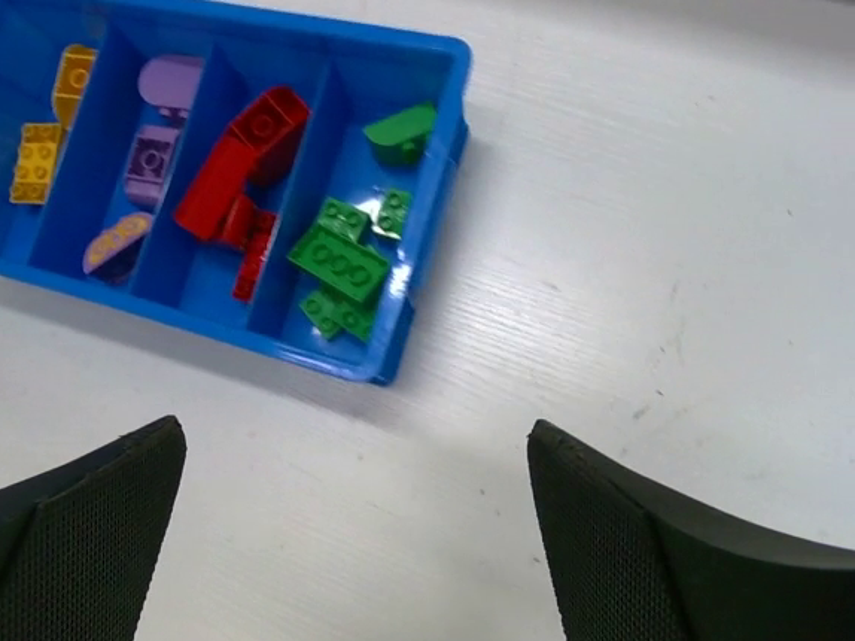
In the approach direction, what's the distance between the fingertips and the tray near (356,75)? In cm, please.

29.3 cm

